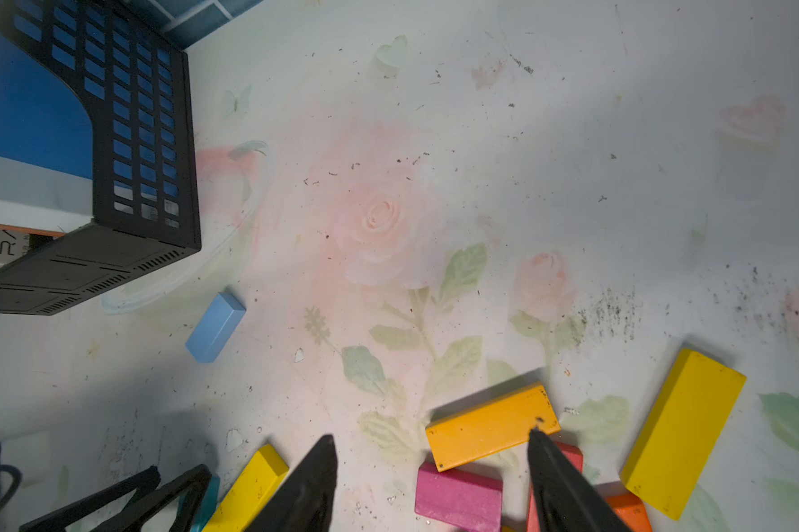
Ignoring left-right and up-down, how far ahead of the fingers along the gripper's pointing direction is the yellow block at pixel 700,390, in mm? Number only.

71

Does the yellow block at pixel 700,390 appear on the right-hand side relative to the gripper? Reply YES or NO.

YES

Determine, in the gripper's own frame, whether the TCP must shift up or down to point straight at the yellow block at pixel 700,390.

down

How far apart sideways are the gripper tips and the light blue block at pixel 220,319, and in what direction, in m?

0.201 left

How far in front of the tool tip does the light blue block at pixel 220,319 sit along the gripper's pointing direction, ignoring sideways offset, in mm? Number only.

180

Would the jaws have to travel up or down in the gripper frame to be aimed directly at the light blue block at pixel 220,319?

down

